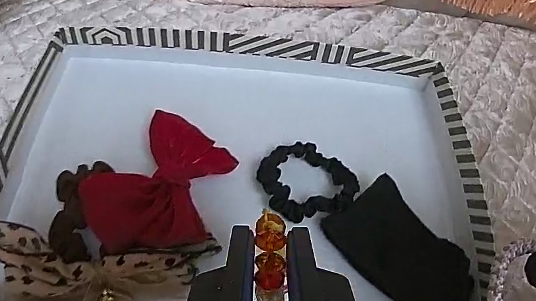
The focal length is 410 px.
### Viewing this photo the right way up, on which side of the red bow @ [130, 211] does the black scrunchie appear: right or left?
Right

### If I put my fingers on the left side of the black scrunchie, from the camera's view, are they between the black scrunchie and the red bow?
Yes

